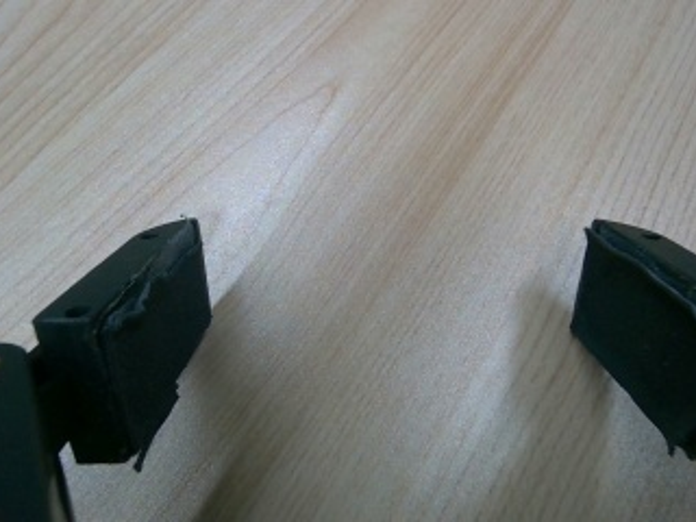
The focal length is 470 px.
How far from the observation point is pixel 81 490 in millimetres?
87

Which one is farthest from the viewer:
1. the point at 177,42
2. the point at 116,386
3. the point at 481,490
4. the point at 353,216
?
the point at 177,42

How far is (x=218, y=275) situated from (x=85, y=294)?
4.1 centimetres

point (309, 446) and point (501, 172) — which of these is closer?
point (309, 446)

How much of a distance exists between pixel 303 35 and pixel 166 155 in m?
0.053

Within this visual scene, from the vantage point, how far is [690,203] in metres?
0.111

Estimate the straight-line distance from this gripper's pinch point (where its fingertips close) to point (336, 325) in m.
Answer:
0.022

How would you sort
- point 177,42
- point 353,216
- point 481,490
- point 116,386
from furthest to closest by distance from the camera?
point 177,42, point 353,216, point 481,490, point 116,386

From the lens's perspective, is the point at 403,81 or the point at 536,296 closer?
the point at 536,296

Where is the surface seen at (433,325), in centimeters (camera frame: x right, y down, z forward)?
(1.8, 1.4, 10.0)

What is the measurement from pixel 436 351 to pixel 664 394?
0.041m

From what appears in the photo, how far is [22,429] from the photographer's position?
0.166 ft

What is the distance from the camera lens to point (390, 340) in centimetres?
9.8

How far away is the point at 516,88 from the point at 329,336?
3.33 inches

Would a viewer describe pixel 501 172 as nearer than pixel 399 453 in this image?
No

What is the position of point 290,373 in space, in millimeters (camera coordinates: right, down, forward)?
(-12, 23, 96)

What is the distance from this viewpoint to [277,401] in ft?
0.307

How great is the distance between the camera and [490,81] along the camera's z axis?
128 millimetres

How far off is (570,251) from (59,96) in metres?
0.136

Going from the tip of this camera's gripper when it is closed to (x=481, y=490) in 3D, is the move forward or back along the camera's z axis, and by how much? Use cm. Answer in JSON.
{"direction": "back", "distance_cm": 2.5}

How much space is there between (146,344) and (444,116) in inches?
3.60

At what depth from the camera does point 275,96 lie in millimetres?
126

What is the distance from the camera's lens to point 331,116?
0.403 feet

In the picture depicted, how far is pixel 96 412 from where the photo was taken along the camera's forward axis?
0.205 feet

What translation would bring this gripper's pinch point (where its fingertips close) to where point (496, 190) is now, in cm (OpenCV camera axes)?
(2.3, -1.9, 0.2)

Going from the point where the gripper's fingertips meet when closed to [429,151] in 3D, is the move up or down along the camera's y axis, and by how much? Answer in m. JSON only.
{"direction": "up", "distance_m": 0.030}

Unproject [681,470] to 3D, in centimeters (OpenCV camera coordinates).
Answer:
(6.3, 4.0, 8.7)
